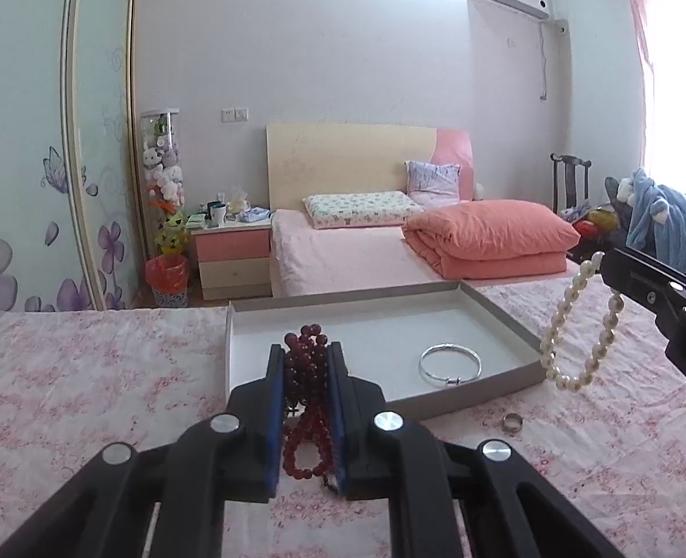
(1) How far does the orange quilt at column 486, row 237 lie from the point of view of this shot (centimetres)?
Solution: ~127.5 centimetres.
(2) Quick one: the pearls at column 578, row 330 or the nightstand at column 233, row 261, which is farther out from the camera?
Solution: The nightstand.
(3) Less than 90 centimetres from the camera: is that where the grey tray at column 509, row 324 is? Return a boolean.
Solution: True
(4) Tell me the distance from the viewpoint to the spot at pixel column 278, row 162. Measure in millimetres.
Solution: ~2112 millimetres.
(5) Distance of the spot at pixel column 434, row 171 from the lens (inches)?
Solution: ~88.9 inches.
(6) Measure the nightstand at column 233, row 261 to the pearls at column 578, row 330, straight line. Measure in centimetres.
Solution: ~185.4 centimetres.
